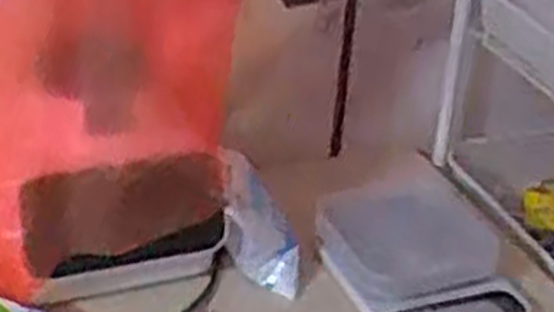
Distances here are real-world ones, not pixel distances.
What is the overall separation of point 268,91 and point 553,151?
372 mm

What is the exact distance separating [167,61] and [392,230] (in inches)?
11.06

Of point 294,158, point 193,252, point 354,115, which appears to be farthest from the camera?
point 354,115

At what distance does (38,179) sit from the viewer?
2.760 ft

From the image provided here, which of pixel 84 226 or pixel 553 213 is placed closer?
pixel 84 226

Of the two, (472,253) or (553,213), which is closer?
(472,253)

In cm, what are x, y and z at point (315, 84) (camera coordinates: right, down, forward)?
(4.3, -8.0, 115.6)

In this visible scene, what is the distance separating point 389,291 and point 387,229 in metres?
0.072

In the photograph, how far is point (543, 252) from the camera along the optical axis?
107.3 centimetres

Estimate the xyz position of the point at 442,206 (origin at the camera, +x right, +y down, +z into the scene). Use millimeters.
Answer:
(171, 52, 1092)

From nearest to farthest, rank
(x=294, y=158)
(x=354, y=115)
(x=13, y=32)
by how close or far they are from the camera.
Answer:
(x=13, y=32) → (x=294, y=158) → (x=354, y=115)

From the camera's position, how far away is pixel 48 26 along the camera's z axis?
831mm

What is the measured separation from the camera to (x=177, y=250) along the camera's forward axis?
0.919 meters

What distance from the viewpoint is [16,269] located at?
88.1cm

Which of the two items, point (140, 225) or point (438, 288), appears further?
point (438, 288)

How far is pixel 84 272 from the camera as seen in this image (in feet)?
2.940

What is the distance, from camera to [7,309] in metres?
0.876

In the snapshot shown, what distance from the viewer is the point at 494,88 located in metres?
1.180

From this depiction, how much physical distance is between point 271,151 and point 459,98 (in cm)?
22.9

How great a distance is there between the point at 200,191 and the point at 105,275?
0.113 metres

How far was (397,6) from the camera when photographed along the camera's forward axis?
1.119m

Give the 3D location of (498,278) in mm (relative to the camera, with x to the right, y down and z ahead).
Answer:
(210, 116, 1004)

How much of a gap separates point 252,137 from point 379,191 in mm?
169
